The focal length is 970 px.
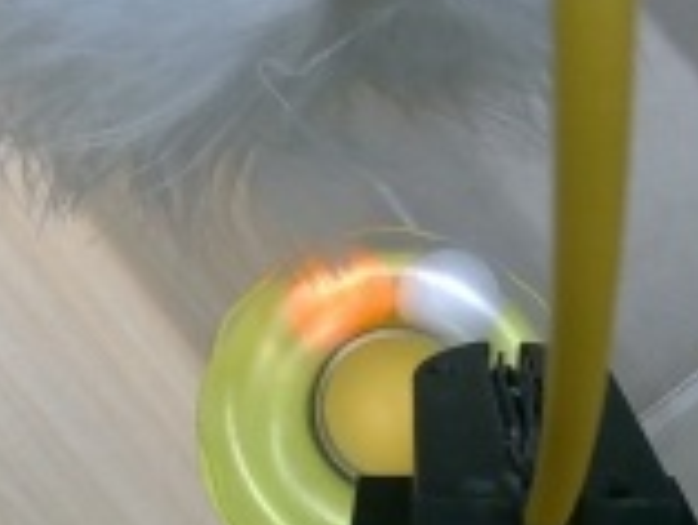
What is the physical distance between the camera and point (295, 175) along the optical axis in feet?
1.641

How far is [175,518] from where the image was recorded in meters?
0.472

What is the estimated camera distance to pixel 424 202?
19.54 inches

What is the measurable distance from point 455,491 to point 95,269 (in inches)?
16.82

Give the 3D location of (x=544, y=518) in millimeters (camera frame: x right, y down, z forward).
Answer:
(17, 22, 80)

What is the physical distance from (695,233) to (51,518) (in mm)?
355

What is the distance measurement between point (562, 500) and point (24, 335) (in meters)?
0.442

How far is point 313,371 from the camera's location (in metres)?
0.182

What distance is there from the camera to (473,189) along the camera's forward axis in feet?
1.632

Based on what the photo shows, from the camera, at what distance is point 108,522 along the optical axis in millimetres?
471

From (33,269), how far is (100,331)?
45 mm

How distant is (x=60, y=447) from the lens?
47.6cm

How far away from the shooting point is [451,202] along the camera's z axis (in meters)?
0.496

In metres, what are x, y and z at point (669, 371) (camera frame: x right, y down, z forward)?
(0.166, 0.056, 0.487)

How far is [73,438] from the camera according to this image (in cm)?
47.7

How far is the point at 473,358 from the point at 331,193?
37.0cm

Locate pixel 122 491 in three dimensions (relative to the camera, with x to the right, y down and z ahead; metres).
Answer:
(-0.110, 0.113, 0.473)
